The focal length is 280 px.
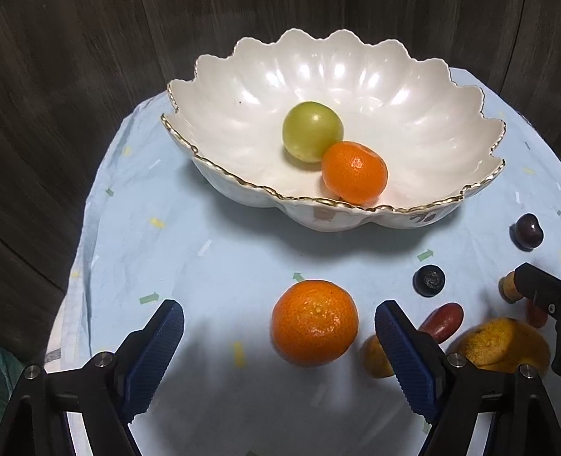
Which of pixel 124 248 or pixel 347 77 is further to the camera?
pixel 347 77

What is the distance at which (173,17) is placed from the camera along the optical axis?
30.8 cm

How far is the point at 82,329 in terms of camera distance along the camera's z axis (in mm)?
148

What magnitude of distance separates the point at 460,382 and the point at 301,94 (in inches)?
11.87

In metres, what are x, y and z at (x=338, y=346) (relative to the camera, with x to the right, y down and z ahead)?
(0.028, 0.057, 0.125)

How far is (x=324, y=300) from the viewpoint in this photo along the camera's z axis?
0.13 meters

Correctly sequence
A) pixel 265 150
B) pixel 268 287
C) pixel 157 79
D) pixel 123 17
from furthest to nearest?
pixel 157 79 → pixel 123 17 → pixel 265 150 → pixel 268 287

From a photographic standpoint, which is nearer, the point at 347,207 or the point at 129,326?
the point at 347,207

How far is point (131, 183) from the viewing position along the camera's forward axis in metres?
0.23

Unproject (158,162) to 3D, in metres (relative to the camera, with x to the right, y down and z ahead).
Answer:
(-0.115, -0.062, 0.242)

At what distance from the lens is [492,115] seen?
277 millimetres

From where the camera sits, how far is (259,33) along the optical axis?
1.380ft

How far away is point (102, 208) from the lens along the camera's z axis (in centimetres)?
20.9

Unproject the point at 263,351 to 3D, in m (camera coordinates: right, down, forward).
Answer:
(-0.010, 0.070, 0.147)

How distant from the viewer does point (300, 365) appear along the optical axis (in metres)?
0.14

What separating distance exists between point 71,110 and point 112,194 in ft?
0.73

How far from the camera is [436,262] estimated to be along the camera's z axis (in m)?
0.17

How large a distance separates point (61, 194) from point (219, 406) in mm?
433

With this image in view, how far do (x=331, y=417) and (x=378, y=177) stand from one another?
0.484ft

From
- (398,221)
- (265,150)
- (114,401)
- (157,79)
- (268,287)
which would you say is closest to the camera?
(114,401)

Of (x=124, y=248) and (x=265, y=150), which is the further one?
(x=265, y=150)

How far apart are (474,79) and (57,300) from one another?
36.22 inches

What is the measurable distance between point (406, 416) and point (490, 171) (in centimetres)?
15.4
